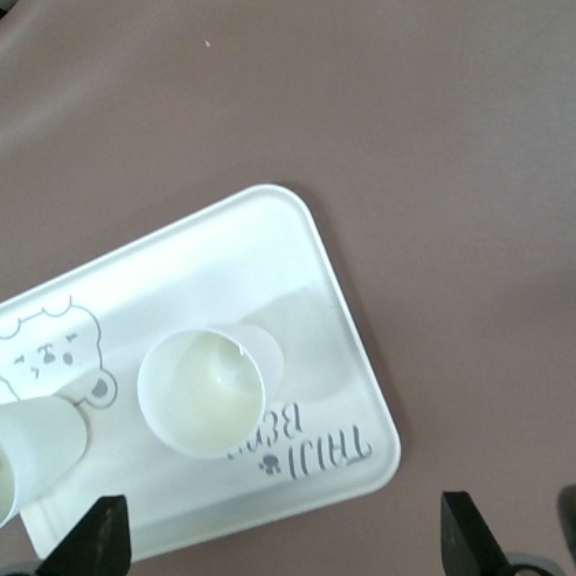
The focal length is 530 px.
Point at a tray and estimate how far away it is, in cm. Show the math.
Pixel: (244, 259)
Opposite edges: (117, 251), (232, 531)
Size in the image = √((232 - 117)² + (531 - 251)²) = 303 px
Actual size ≈ 22.1 cm
Distance = focal length × actual size / size in the image = 530 × 22.1 / 303 = 38.7 cm
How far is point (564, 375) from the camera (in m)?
0.337
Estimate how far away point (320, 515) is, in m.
0.379
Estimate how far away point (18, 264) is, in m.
0.405
